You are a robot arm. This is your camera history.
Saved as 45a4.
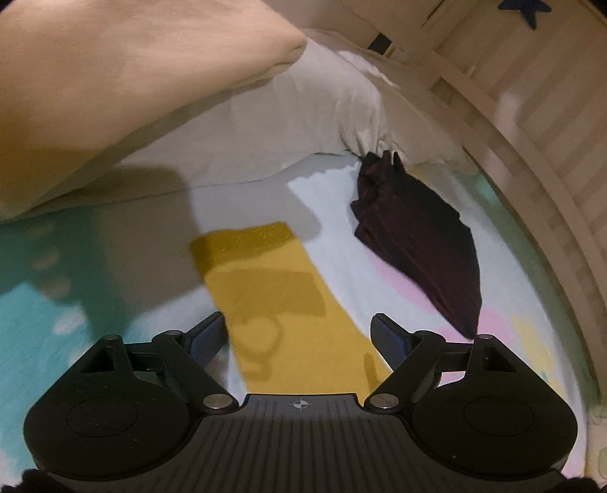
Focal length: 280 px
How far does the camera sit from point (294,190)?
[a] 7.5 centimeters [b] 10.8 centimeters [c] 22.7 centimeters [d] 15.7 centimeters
c
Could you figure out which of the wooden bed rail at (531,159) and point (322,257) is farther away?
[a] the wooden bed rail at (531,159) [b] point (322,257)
a
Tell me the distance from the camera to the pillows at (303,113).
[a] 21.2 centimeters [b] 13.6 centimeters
a
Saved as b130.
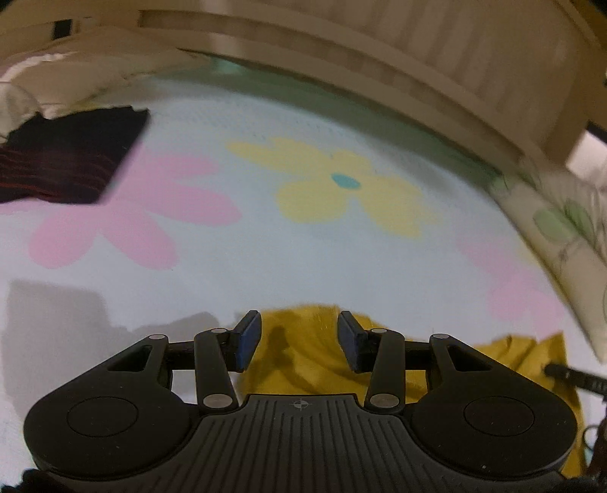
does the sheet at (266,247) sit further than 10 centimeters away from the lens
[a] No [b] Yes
b
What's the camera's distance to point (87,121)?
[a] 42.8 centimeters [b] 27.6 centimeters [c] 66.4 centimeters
b
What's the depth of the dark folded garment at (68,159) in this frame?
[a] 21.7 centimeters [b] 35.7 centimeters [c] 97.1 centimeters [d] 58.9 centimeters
a
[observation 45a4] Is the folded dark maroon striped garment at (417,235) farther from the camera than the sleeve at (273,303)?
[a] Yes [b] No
a
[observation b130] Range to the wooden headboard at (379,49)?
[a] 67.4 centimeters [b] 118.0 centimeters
a
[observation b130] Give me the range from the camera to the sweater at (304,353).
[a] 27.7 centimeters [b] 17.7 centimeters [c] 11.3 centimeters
b
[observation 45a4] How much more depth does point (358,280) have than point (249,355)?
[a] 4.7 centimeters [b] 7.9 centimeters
b
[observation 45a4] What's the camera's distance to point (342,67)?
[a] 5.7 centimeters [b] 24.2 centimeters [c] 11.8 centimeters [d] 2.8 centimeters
b
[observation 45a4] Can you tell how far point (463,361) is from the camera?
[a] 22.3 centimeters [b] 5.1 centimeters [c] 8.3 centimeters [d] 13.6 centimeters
c
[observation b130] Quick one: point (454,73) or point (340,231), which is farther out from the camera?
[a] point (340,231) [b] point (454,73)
b
